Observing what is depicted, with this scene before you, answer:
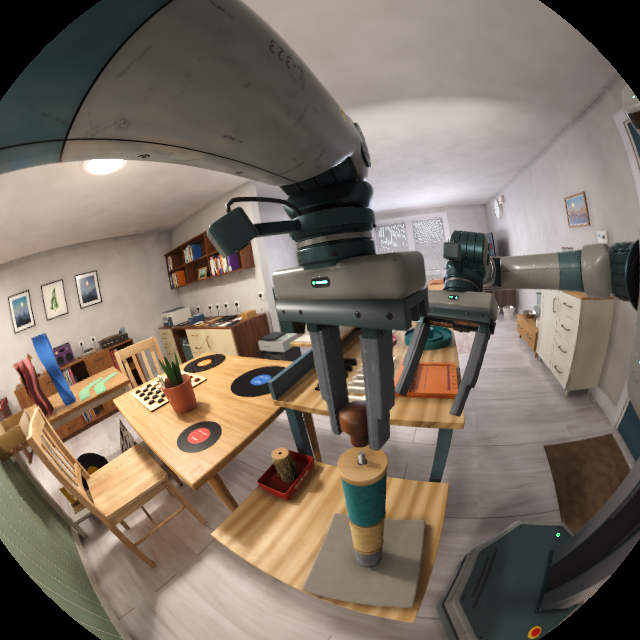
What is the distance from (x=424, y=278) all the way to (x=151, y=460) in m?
1.392

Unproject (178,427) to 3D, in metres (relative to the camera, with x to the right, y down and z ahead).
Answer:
(-0.535, 0.406, 0.706)

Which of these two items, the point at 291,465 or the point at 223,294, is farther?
the point at 223,294

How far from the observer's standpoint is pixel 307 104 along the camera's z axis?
0.219 feet

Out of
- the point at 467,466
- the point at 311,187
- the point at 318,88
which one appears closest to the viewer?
the point at 318,88

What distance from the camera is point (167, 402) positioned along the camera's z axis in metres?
0.884

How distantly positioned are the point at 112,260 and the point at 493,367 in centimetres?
495.5

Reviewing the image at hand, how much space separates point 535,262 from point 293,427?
90.5cm

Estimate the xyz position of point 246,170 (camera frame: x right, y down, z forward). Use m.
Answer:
(-0.034, -0.070, 0.090)

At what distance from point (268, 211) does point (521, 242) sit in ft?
14.190

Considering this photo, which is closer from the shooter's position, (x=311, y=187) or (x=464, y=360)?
(x=311, y=187)

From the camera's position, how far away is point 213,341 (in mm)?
2319

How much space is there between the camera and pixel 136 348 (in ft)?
4.810

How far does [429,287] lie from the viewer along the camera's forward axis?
494.8 cm

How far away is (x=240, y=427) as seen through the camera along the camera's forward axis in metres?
0.701

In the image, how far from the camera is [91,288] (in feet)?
6.756

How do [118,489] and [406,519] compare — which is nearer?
[406,519]

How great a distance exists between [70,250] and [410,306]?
3.820 meters

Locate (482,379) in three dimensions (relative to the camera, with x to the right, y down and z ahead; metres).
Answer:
(1.539, 0.564, 1.794)

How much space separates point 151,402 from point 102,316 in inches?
103.07

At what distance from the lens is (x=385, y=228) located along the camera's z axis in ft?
18.755

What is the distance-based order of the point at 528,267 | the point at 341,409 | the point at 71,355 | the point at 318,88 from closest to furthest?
the point at 318,88
the point at 341,409
the point at 528,267
the point at 71,355

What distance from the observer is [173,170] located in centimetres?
143.5
